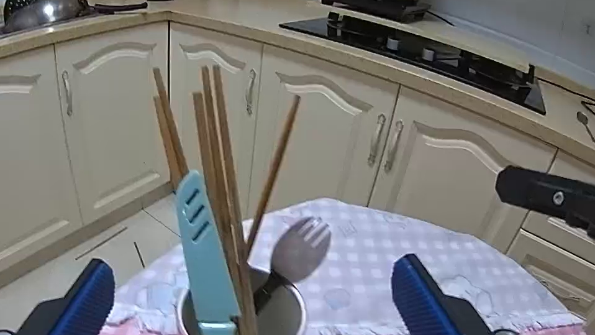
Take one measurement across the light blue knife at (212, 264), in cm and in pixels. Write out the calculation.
True size: about 2.6 cm
Edge pixels: (186, 270), (227, 262)
Apparent size = sqrt((227 - 186)^2 + (270 - 262)^2) = 42 px
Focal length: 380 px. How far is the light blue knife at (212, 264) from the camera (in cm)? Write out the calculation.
Distance from the camera = focal length * true size / apparent size = 380 * 2.6 / 42 = 23.5 cm
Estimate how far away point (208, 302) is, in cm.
23.3
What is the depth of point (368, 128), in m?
0.928
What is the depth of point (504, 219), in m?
0.762
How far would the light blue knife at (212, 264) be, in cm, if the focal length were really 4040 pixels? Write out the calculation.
Distance from the camera = focal length * true size / apparent size = 4040 * 2.6 / 42 = 250.1 cm
